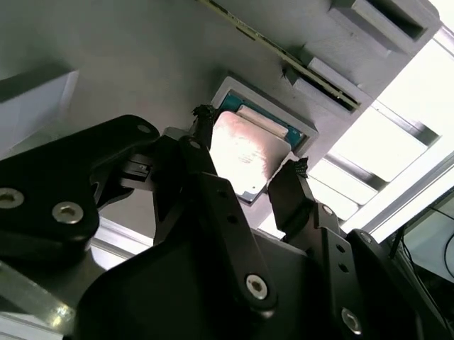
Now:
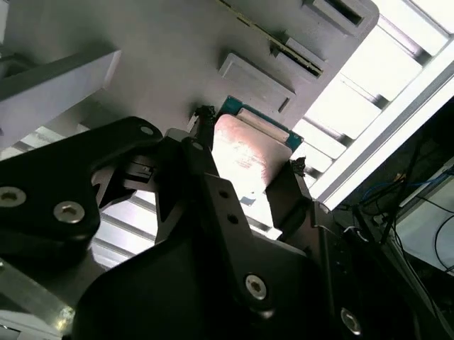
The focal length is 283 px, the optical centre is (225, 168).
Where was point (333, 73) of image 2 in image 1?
[368, 102]
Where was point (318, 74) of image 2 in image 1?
[352, 108]
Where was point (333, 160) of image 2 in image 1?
[360, 206]
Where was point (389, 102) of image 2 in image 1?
[438, 137]
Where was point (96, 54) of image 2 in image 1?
[35, 79]
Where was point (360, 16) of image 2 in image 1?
[422, 26]
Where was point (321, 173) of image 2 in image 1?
[343, 221]
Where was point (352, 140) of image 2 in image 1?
[386, 183]
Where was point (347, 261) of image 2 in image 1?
on the gripper
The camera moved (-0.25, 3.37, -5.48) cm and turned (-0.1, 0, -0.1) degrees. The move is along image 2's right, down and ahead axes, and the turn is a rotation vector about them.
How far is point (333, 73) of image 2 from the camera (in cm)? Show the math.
In image 1: (368, 102)
Lens distortion: small
Without the rotation = (368, 102) rotated by (0.1, 0, 0.1) degrees = (368, 102)
Shift in x = 368 - 333 = 35 px
Pixels from centre = 368 - 225 = 143 px
Depth = (focal length * move right - pixels from centre * move ahead) / shift = (283 * (-0.25) - 143 * (-5.48)) / 35 = (-70.75 - (-783.64)) / 35 = 712.89 / 35 = 20.4 cm
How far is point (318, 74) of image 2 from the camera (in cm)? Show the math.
In image 1: (352, 108)
Lens distortion: small
Without the rotation = (352, 108) rotated by (0.1, 0, 0.1) degrees = (352, 108)
Shift in x = 352 - 318 = 34 px
Pixels from centre = 352 - 225 = 127 px
Depth = (focal length * move right - pixels from centre * move ahead) / shift = (283 * (-0.25) - 127 * (-5.48)) / 34 = (-70.75 - (-695.96)) / 34 = 625.21 / 34 = 18.4 cm
